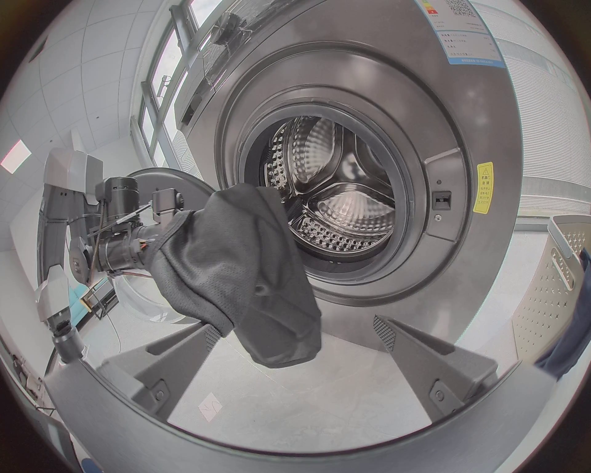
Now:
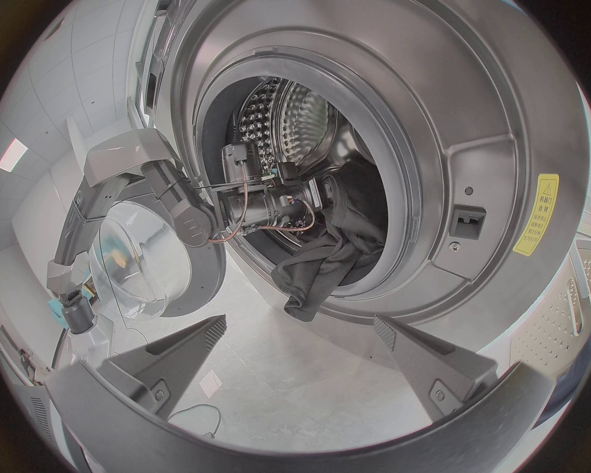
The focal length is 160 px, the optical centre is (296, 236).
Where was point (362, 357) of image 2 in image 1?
[376, 351]
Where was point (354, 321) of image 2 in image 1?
[371, 305]
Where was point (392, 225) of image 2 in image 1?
[397, 210]
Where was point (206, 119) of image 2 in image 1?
[257, 139]
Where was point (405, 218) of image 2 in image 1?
[404, 204]
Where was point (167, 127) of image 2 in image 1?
[204, 143]
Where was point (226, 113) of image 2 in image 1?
[269, 136]
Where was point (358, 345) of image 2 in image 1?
[373, 335]
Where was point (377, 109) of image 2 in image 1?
[386, 144]
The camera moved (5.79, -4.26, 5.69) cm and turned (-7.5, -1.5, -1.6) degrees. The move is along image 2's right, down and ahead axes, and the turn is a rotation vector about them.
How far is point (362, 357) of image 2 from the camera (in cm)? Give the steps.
Same point in image 1: (376, 351)
Lens distortion: too large to triangulate
Depth ≈ 37.1 cm
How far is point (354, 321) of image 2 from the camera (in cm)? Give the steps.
Same point in image 1: (371, 305)
Lens distortion: too large to triangulate
Depth ≈ 24.9 cm
